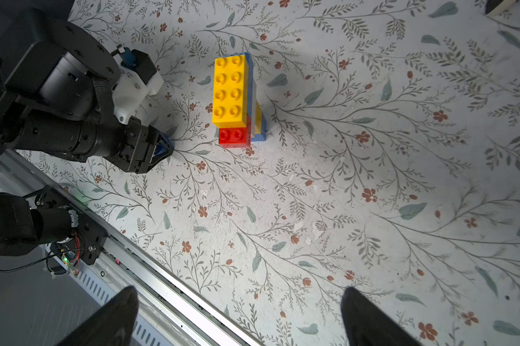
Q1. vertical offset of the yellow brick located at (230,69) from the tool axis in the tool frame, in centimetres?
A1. The gripper should go 8.8 centimetres up.

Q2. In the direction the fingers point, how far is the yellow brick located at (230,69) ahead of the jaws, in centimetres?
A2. About 16.9 centimetres.

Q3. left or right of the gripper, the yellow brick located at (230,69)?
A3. It's left for the yellow brick located at (230,69).

